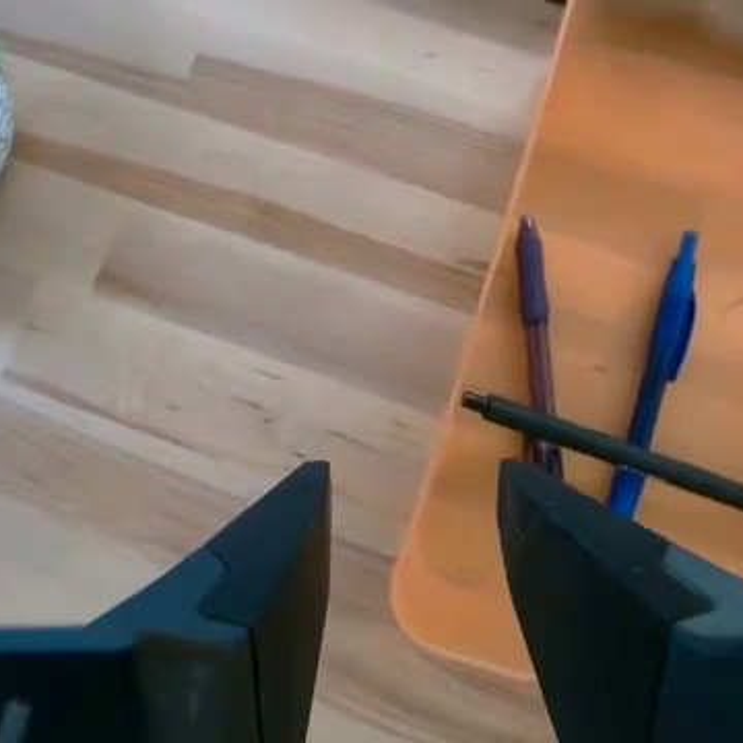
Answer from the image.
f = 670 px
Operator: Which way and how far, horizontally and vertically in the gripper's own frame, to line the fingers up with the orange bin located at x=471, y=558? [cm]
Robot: 3.3 cm to the right, 10.6 cm down
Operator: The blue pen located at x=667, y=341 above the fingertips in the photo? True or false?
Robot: True
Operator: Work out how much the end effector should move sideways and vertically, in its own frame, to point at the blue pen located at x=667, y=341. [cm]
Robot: 11.0 cm to the right, 2.5 cm down
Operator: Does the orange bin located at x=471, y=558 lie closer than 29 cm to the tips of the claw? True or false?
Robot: True
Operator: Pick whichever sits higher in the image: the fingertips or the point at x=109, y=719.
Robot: The fingertips
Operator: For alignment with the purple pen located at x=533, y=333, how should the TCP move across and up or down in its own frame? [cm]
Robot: 5.8 cm to the right, 2.4 cm down
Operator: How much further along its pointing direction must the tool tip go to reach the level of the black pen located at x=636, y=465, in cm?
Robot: 13.3 cm
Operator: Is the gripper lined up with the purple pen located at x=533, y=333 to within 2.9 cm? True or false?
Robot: False
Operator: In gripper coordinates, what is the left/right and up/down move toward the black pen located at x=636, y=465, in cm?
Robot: 9.5 cm to the right, 6.8 cm down
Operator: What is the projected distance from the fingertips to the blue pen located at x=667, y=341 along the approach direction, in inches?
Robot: 6.2 in
